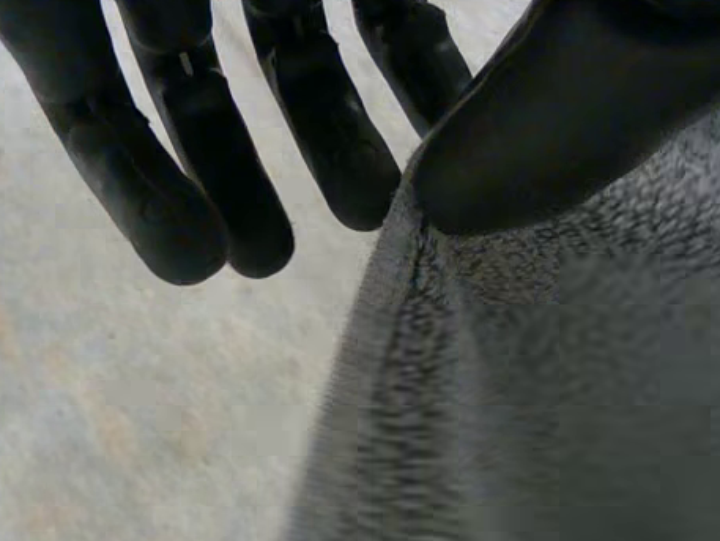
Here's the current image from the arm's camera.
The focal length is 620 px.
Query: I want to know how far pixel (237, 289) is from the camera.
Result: I'd say 59.3 centimetres.
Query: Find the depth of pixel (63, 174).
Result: It's 60.7 centimetres away.
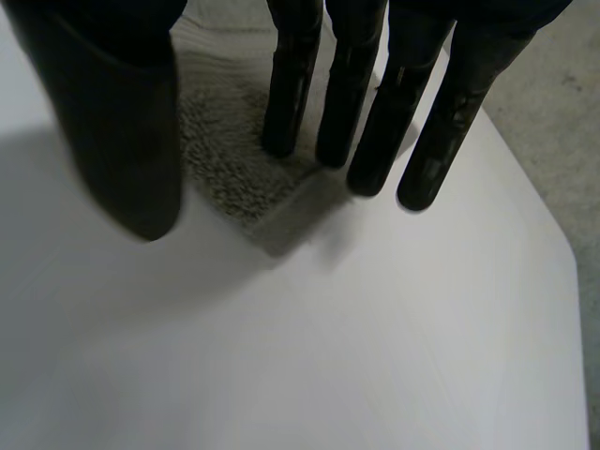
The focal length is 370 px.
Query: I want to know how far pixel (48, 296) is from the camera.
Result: I'd say 11.0 centimetres.
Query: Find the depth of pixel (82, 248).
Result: It's 11.9 centimetres away.
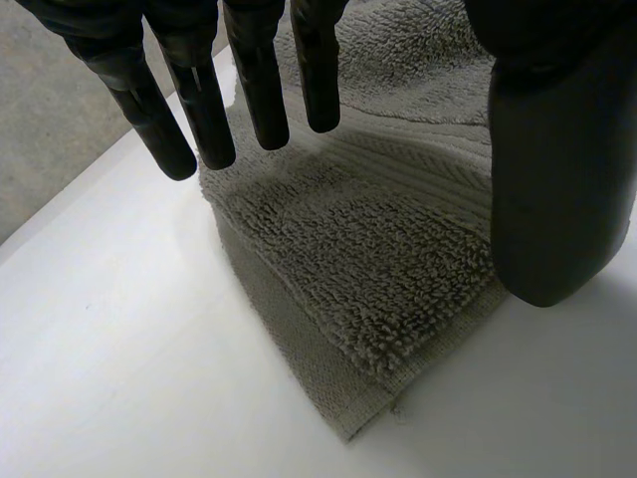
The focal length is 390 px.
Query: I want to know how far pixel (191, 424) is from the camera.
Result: I'd say 13.8 centimetres.
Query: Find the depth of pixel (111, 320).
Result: It's 21.5 centimetres away.
